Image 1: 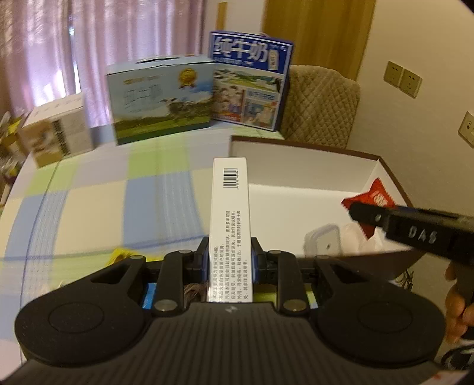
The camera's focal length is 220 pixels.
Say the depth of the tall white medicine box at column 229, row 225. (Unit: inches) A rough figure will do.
5
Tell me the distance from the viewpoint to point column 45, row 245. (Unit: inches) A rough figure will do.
12
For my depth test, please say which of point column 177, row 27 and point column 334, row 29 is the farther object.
point column 177, row 27
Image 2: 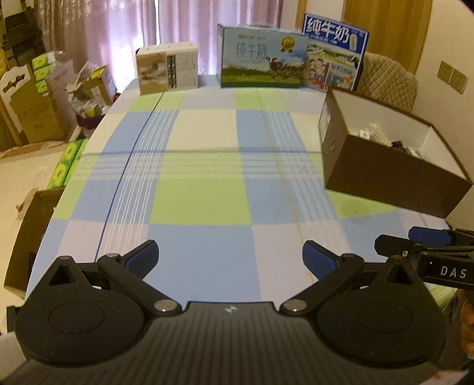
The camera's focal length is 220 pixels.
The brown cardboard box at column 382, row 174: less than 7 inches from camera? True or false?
False
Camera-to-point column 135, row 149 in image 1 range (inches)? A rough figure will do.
21
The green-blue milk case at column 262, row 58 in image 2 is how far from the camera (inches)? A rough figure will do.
23
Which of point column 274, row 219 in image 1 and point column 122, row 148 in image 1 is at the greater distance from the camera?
point column 122, row 148 in image 1
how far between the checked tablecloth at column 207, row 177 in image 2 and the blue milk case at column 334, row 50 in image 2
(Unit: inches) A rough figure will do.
24
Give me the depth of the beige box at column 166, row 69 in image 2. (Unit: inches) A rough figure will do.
22
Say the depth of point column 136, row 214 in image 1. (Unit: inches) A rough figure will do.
15
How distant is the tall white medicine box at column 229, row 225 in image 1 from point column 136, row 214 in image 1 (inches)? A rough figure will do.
12
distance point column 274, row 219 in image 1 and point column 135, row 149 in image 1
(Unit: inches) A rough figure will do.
15
